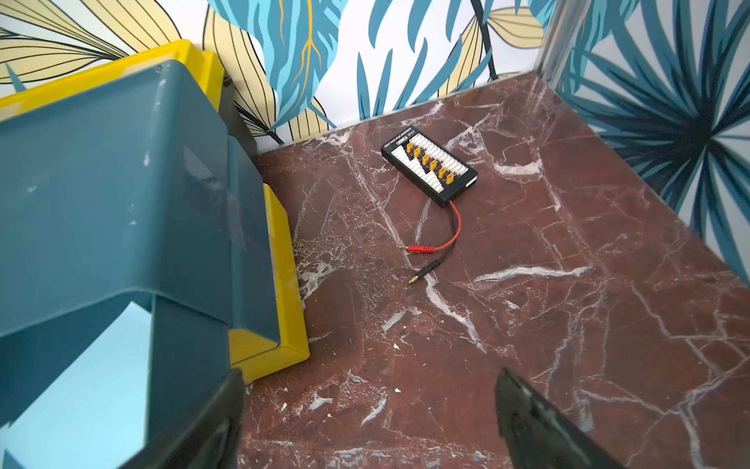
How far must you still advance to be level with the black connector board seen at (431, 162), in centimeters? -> About 33.9 cm.
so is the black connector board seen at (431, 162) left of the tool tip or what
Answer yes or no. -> No.
